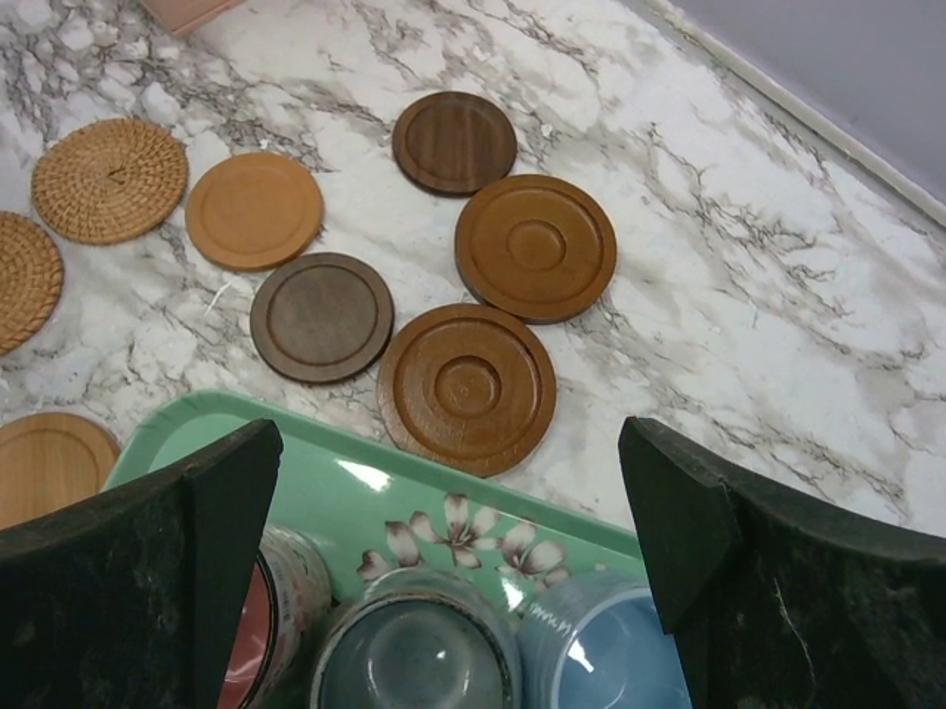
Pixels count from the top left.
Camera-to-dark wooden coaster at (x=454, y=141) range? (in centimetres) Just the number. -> 41.8
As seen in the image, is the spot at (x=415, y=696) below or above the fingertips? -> below
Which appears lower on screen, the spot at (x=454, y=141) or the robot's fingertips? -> the robot's fingertips
